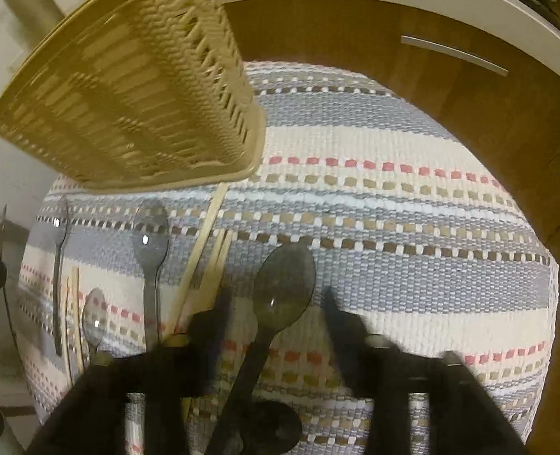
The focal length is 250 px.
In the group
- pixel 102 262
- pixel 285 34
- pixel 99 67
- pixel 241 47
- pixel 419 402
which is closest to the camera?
pixel 99 67

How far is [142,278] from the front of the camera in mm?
171

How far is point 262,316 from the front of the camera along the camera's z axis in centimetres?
14.7

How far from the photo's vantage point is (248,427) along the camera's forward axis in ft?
0.407

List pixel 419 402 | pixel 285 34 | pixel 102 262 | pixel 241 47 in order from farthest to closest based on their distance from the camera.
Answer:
pixel 241 47, pixel 285 34, pixel 102 262, pixel 419 402

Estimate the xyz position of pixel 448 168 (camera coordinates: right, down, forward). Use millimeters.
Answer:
(127, -45, 156)

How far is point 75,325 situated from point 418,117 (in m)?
0.360

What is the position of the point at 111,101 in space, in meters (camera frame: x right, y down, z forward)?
(-0.081, -0.061, 0.090)

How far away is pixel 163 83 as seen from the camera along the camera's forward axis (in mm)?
89

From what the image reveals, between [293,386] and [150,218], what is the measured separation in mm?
164

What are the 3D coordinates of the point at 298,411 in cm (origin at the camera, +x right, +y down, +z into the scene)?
(1.1, 11.4, 12.6)

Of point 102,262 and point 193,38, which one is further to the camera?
point 102,262

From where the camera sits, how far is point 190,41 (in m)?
0.078

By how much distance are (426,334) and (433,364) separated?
8.2cm

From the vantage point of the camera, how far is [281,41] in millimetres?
224

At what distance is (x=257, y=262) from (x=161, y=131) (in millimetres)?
100

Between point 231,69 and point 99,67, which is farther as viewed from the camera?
point 231,69

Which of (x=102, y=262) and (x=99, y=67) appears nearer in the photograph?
(x=99, y=67)

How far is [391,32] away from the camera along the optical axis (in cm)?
18.2

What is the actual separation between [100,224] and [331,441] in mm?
261

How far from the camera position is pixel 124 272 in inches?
6.91

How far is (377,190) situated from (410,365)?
0.124 metres

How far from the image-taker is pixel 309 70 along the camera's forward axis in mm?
209
